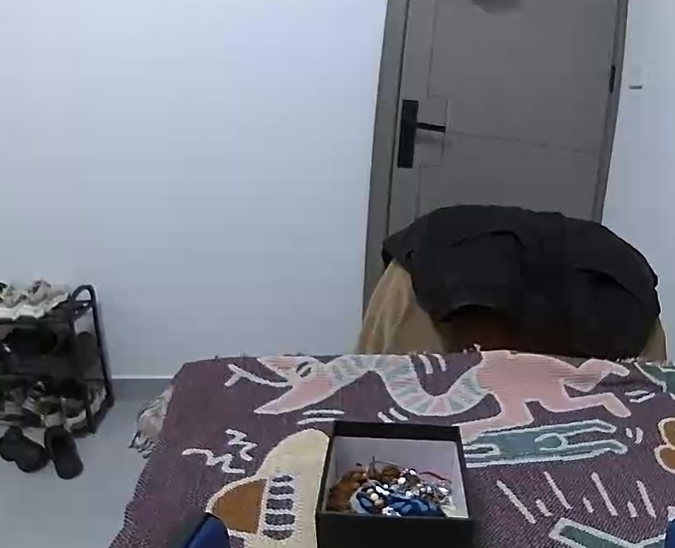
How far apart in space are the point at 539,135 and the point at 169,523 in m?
1.80

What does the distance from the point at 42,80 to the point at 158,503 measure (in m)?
1.83

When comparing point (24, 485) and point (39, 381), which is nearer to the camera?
point (24, 485)

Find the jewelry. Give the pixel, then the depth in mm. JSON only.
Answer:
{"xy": [396, 494], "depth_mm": 363}

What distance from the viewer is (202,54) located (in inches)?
65.40

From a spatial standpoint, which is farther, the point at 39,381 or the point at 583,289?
the point at 39,381

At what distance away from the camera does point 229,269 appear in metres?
1.87

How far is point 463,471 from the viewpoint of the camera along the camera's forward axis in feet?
1.17

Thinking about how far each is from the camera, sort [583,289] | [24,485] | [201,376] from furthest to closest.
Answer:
[24,485] → [583,289] → [201,376]

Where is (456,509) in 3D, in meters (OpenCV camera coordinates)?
(0.087, 0.180, 0.363)

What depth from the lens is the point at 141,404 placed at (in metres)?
1.97

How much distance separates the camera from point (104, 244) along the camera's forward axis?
1814 mm

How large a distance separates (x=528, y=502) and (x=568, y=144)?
1.70 m

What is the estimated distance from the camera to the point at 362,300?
1.94 meters

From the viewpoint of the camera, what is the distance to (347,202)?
1831 millimetres

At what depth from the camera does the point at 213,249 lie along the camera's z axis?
6.072ft

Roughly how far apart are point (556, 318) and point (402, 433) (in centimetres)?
50.7

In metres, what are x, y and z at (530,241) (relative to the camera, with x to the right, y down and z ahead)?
(0.326, -0.061, 0.849)
